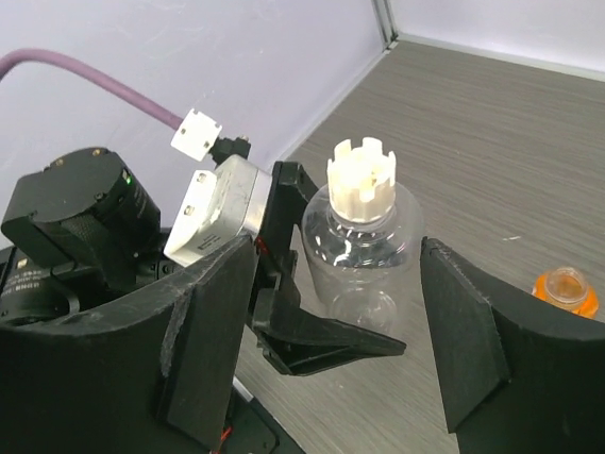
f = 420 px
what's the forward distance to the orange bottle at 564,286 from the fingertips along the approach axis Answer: roughly 11.4 centimetres
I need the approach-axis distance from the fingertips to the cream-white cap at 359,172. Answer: roughly 4.3 centimetres
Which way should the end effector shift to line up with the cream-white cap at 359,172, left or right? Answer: right
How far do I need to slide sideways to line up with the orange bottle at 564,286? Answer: 22.2 centimetres to the right
